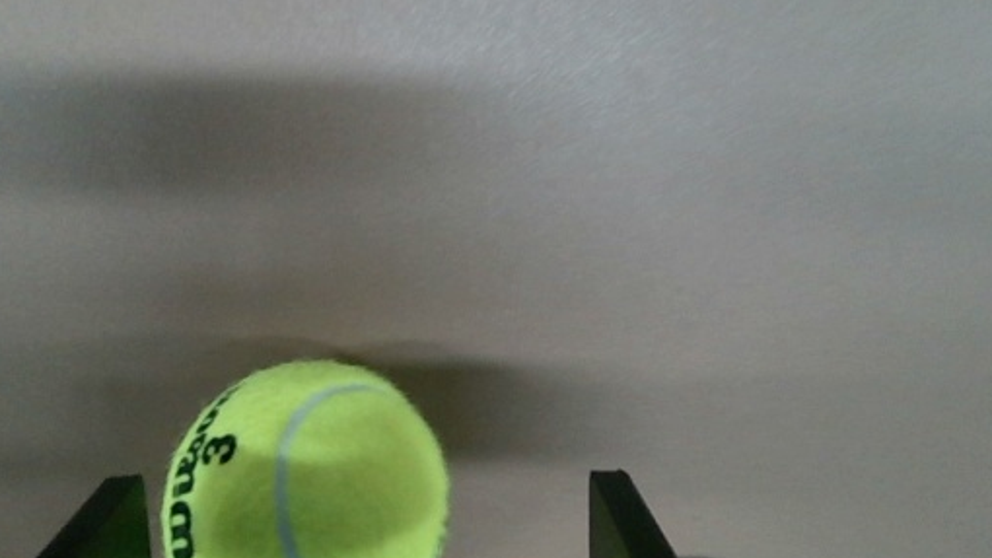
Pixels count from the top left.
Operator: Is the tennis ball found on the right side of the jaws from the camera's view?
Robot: Nope.
